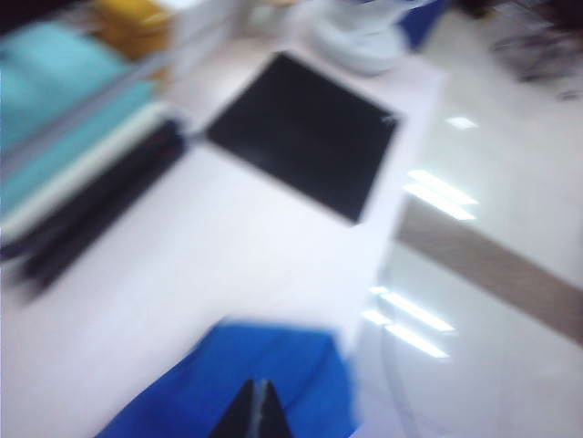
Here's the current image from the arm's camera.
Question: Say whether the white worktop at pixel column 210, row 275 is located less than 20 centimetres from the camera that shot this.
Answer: No

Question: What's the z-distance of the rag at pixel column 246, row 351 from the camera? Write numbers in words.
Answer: Forty-three centimetres

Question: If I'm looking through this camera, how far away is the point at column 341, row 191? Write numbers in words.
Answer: Sixty-three centimetres

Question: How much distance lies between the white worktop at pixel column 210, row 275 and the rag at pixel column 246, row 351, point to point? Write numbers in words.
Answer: Eleven centimetres

